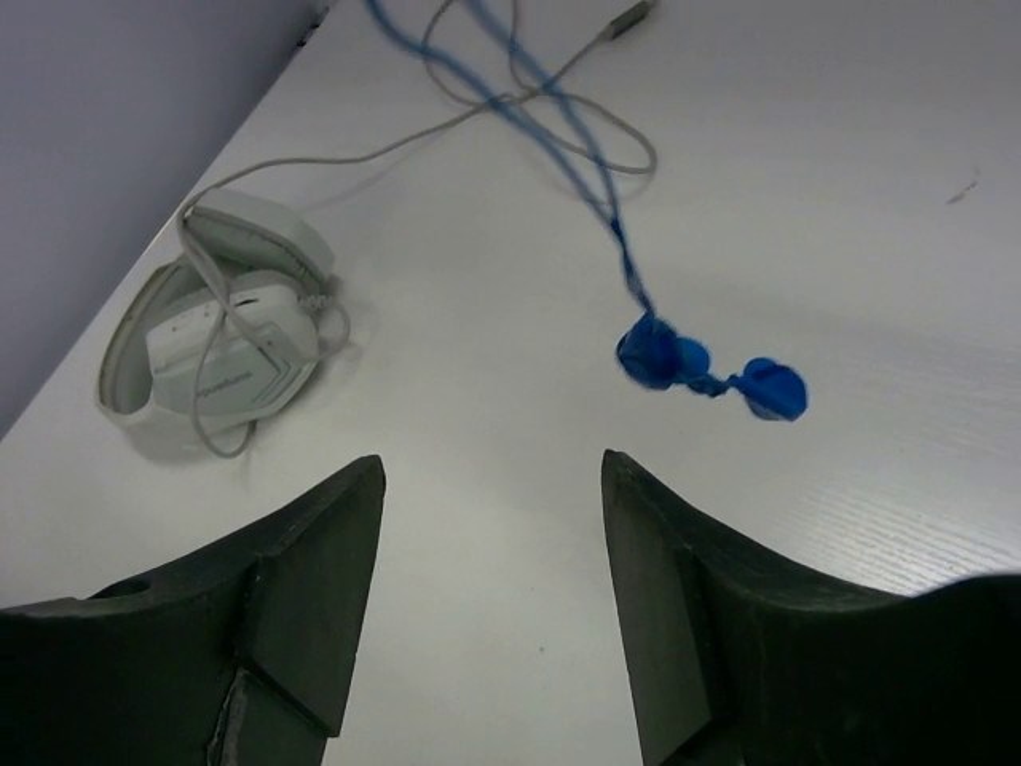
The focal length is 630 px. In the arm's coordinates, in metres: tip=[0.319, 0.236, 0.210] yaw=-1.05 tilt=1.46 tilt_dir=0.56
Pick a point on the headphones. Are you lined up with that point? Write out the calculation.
Headphones: at (179, 366)
Where the gripper would land, going straight down: (651, 630)
Offset right in the image ≈ -0.244 m
Offset up in the image ≈ 0.154 m
Image right, in the arm's axes = (cos(yaw), sin(yaw)) = (cos(-1.05), sin(-1.05)) = (0.498, -0.867)
Image up, in the arm's axes = (-sin(yaw), cos(yaw)) = (0.867, 0.498)
Move = offset right × image right + offset up × image up = -0.244 × (0.498, -0.867) + 0.154 × (0.867, 0.498) = (0.012, 0.288) m
New position = tip + move = (0.319, 0.236) + (0.012, 0.288) = (0.331, 0.524) m
Length of the move = √(0.012² + 0.288²) = 0.288 m
Lined up (within 0.02 m)? 0.288 ≥ 0.02, so no
